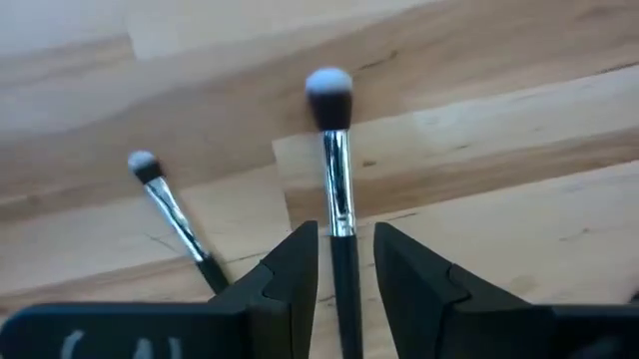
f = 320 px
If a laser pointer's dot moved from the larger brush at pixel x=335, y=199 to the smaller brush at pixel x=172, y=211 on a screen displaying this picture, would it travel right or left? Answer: Left.
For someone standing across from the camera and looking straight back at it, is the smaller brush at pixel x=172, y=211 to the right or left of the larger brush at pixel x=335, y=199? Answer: Right.
